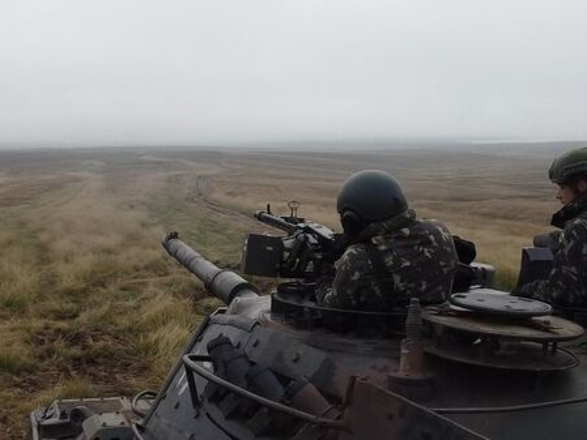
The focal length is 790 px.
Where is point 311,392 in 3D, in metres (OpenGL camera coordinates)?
(0.08, -0.77, -3.51)

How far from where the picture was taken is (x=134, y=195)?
45038 mm

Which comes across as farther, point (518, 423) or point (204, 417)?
point (204, 417)

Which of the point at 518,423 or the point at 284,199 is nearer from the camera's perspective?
the point at 518,423

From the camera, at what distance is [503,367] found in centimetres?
332

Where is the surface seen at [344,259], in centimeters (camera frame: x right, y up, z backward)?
(30, -23, -456)

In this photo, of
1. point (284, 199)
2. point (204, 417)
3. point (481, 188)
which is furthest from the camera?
point (481, 188)

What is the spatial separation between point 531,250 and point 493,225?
105 ft

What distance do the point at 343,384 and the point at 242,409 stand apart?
20.5 inches

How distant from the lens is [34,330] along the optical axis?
12979 mm

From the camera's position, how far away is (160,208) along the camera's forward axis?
36.9 meters

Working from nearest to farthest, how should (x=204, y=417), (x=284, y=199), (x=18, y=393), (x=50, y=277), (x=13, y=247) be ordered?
1. (x=204, y=417)
2. (x=18, y=393)
3. (x=50, y=277)
4. (x=13, y=247)
5. (x=284, y=199)

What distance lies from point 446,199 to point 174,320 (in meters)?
41.4

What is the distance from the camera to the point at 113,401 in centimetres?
624

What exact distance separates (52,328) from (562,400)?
11.3 metres

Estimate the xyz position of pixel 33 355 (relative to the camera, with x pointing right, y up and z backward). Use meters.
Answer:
(-3.83, -2.00, -11.64)

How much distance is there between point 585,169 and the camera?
489cm

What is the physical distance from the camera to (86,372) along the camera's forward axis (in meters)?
11.2

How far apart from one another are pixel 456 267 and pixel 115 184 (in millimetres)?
52559

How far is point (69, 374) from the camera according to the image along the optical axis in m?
11.1

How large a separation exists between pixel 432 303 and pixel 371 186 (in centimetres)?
78

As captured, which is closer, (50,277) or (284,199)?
(50,277)

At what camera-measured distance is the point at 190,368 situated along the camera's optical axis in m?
4.12
